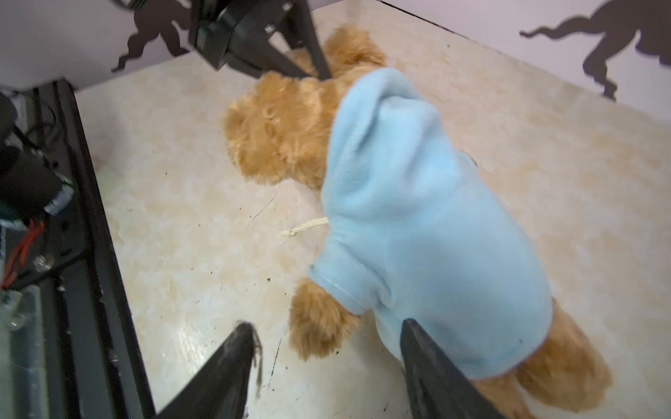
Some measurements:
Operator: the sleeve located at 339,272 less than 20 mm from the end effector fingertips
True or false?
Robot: false
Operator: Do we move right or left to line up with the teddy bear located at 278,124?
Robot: Looks like left.
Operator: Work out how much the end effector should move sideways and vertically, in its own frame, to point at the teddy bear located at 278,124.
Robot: You'd move 1.1 in to the left and 2.3 in up.
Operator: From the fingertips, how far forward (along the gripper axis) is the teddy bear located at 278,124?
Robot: Estimated 3.8 in.
